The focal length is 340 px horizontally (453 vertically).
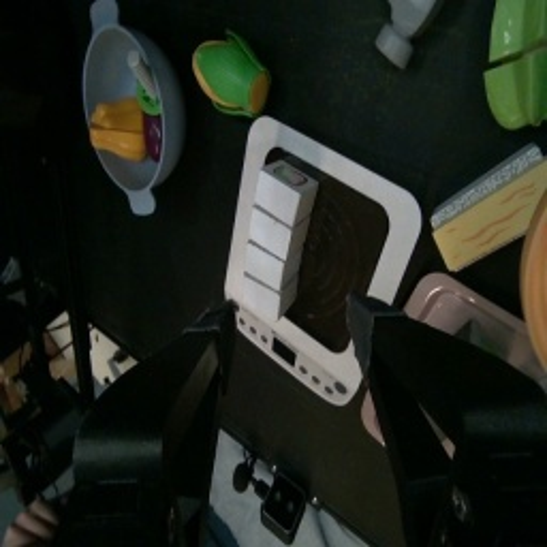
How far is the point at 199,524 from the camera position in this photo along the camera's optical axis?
3.86 inches

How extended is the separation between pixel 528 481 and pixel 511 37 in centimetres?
20.0

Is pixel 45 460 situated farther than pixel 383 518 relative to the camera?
Yes

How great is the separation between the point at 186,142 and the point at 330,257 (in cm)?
19.5

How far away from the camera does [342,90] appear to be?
0.28m

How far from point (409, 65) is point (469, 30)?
40 mm

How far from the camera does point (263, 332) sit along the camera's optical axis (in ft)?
1.15

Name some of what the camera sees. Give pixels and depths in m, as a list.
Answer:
- egg sushi (490, 208): 0.216 m
- black tabletop (362, 107): 0.272 m

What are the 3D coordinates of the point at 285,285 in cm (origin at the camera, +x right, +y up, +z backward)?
(0.8, -0.8, -27.8)

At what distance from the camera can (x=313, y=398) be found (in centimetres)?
37.7

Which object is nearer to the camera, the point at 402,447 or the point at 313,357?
the point at 402,447

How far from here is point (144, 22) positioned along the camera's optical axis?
357mm

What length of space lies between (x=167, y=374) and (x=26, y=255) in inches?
27.42

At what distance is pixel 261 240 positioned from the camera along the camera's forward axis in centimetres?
26.7

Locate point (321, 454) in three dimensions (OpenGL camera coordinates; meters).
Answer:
(0.054, -0.160, -0.392)

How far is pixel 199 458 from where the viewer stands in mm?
106

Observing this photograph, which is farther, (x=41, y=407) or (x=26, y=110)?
(x=41, y=407)

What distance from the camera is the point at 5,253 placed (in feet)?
2.10
